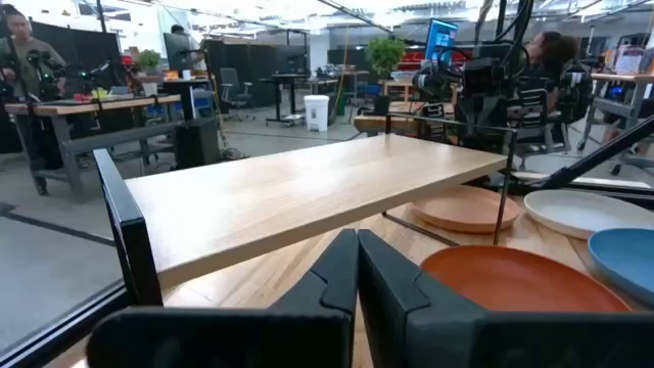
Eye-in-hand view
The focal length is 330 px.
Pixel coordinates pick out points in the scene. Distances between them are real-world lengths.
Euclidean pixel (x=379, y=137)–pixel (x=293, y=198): 11.4 inches
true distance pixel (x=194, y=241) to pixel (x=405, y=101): 77.5 inches
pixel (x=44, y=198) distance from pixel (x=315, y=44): 162.0 inches
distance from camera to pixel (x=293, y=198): 11.4 inches
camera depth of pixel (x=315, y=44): 210.0 inches
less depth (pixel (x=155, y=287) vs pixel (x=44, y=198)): pixel (x=155, y=287)
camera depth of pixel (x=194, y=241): 8.6 inches
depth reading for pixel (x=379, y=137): 21.2 inches
